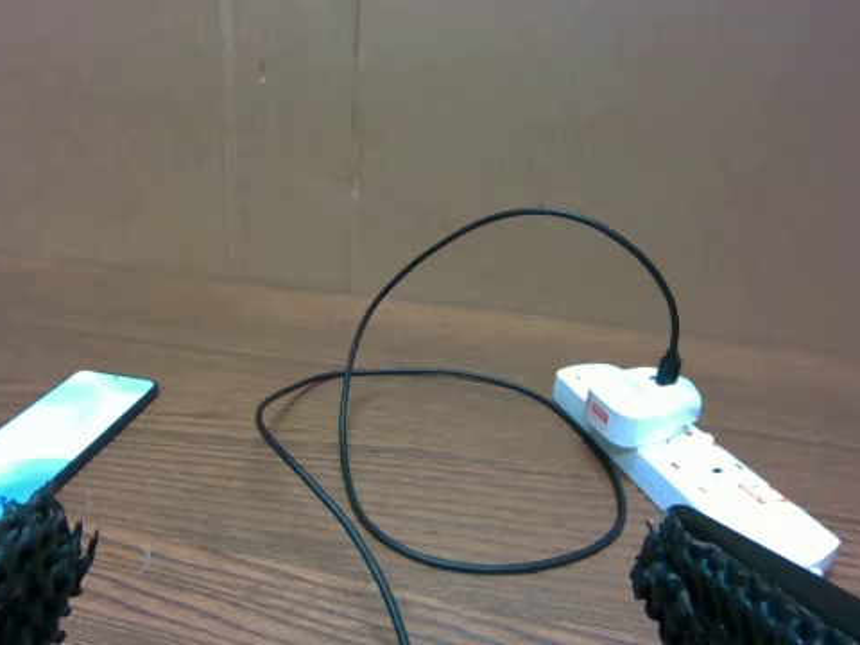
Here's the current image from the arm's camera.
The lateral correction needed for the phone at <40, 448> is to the left.
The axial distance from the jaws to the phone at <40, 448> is 239 mm.
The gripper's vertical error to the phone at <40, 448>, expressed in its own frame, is 165 mm down.
